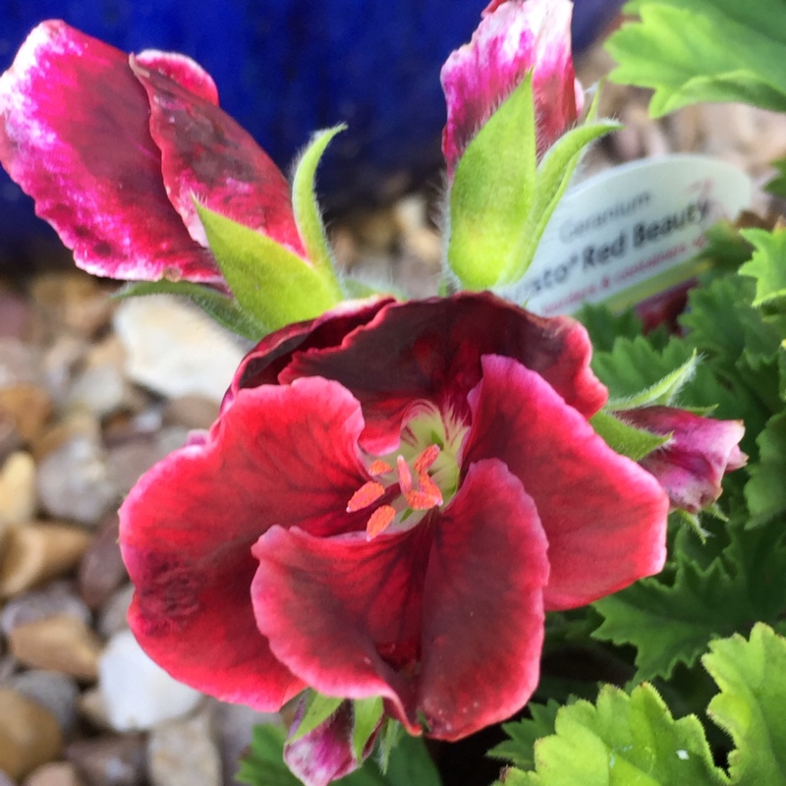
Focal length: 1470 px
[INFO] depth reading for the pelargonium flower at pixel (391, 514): 148 millimetres.
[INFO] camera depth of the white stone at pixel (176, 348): 317 millimetres.
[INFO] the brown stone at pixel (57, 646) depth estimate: 264 millimetres.
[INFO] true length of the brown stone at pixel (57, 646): 17 millimetres.
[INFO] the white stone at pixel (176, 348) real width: 20 millimetres.
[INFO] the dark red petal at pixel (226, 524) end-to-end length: 32 millimetres.
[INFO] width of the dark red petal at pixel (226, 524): 22 millimetres.
